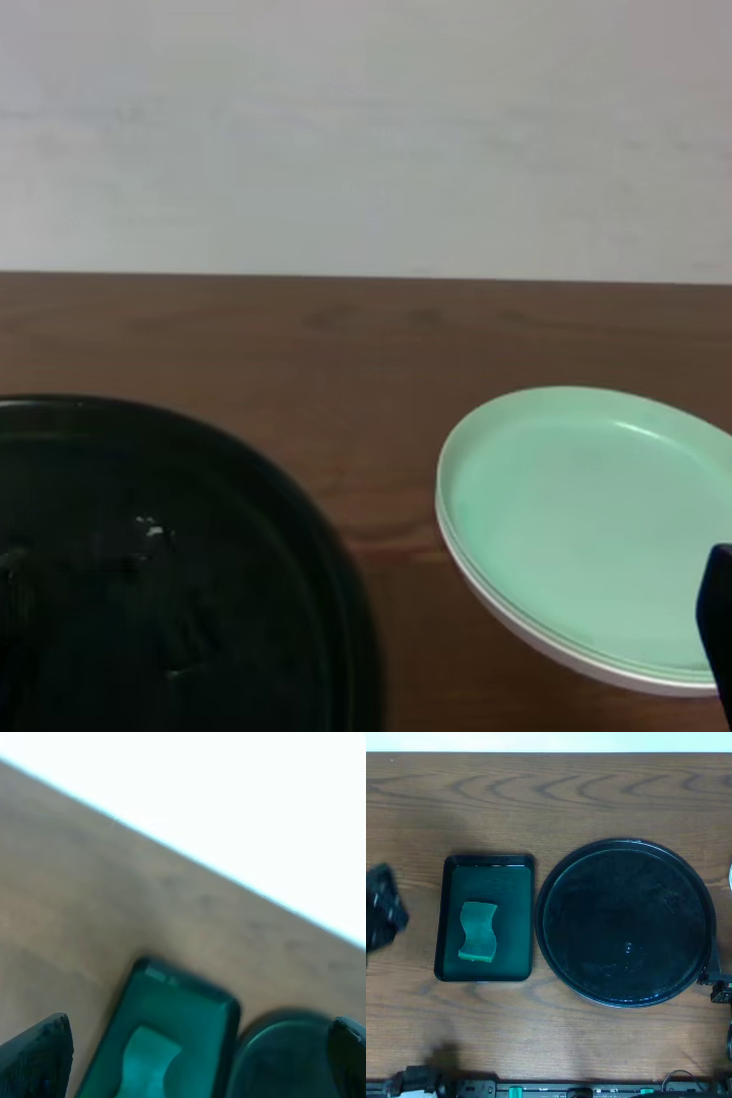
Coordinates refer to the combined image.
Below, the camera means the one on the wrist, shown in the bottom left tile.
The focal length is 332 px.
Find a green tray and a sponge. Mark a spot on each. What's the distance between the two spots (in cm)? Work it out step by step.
Green tray: at (198, 1017), depth: about 53.0 cm
Sponge: at (148, 1057), depth: about 44.0 cm
Offset across the image: about 7.1 cm
Depth offset = 53.0 - 44.0 = 9.0 cm
Straight-line distance = sqrt(offset across the image^2 + depth offset^2) = sqrt(7.1^2 + 9.0^2) = 11.5 cm
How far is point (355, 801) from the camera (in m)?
0.534
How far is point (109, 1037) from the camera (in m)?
0.460
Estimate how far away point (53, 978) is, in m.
0.475
